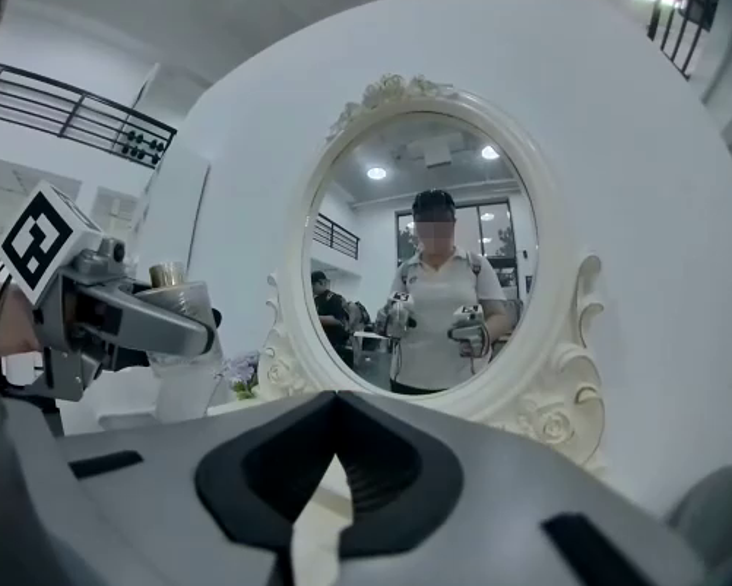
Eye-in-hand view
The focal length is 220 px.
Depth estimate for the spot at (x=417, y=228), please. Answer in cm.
40.5

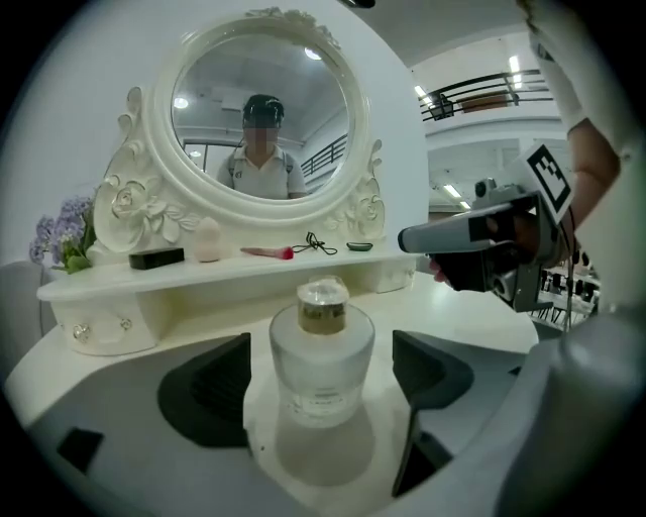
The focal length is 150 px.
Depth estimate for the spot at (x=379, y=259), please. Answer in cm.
26.4

